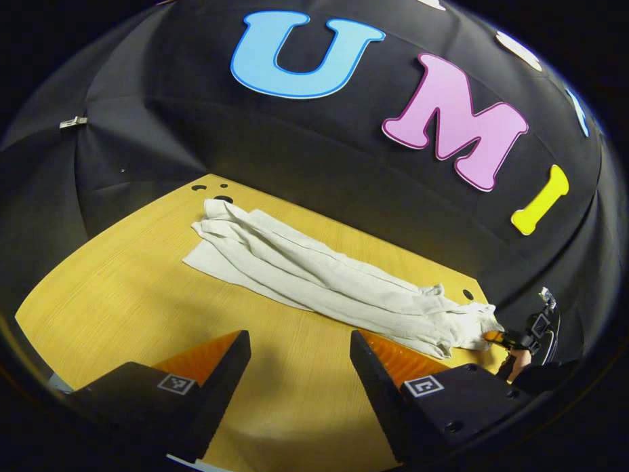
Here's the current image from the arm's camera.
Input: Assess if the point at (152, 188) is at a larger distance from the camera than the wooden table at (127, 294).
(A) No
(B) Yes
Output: B
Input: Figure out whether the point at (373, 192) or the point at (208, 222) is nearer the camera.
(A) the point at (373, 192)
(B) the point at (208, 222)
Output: B
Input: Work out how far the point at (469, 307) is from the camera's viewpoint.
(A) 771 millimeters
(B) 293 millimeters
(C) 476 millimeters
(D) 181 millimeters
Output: C
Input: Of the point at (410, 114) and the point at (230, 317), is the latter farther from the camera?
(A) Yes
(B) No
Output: B
